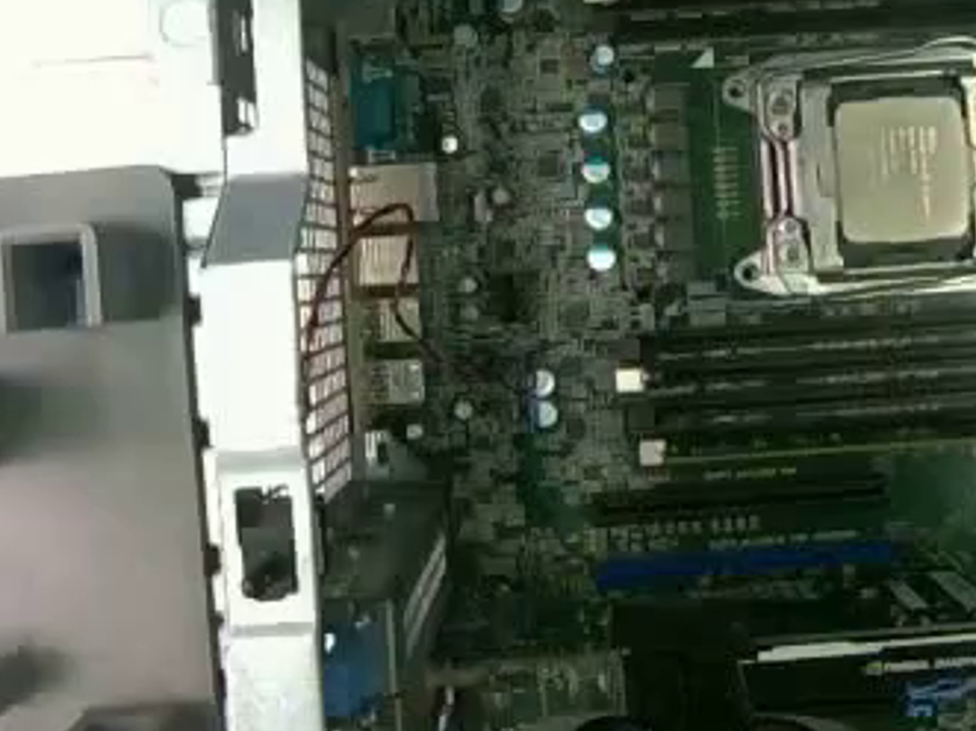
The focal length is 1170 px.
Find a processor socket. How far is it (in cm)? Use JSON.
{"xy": [891, 151], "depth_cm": 35.2}
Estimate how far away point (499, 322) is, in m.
0.354
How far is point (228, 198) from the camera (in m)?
0.216
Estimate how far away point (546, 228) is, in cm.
35.6
